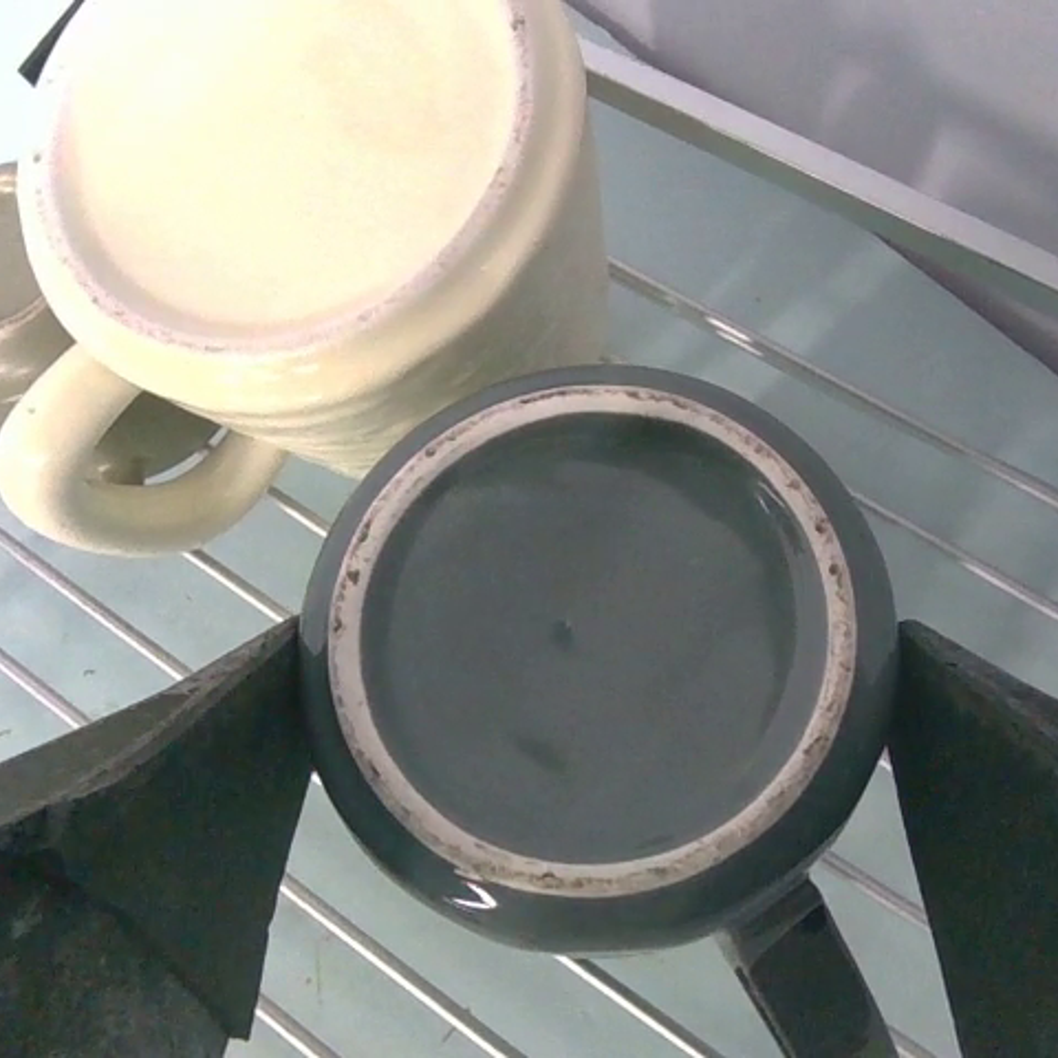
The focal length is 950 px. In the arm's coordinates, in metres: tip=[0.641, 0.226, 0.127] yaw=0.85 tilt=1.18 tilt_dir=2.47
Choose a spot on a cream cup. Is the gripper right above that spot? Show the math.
Cream cup: at (311, 177)
Going straight down, the gripper lands at: (601, 636)
Gap right in the picture ≈ -0.045 m
Gap up in the picture ≈ 0.072 m
Picture right, in the arm's axes = (cos(yaw), sin(yaw)) = (cos(0.85), sin(0.85)) = (0.660, 0.751)
Picture up, in the arm's axes = (-sin(yaw), cos(yaw)) = (-0.751, 0.660)
Move = gap right × picture right + gap up × picture up = -0.045 × (0.660, 0.751) + 0.072 × (-0.751, 0.660) = (-0.084, 0.014) m
Target = tip + move = (0.641, 0.226) + (-0.084, 0.014) = (0.557, 0.240) m
Distance to move = √((-0.084)² + 0.014²) = 0.085 m
Lined up (within 0.02 m)? 0.085 ≥ 0.02, so no
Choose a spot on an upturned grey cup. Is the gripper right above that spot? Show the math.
Upturned grey cup: at (596, 530)
Going straight down, the gripper lands at: (601, 636)
Gap right in the picture ≈ 0.002 m
Gap up in the picture ≈ 0.010 m
Picture right, in the arm's axes = (cos(yaw), sin(yaw)) = (cos(0.85), sin(0.85)) = (0.660, 0.751)
Picture up, in the arm's axes = (-sin(yaw), cos(yaw)) = (-0.751, 0.660)
Move = gap right × picture right + gap up × picture up = 0.002 × (0.660, 0.751) + 0.010 × (-0.751, 0.660) = (-0.006, 0.008) m
Target = tip + move = (0.641, 0.226) + (-0.006, 0.008) = (0.635, 0.234) m
Distance to move = √((-0.006)² + 0.008²) = 0.010 m
Lined up (within 0.02 m)? 0.010 < 0.02, so yes
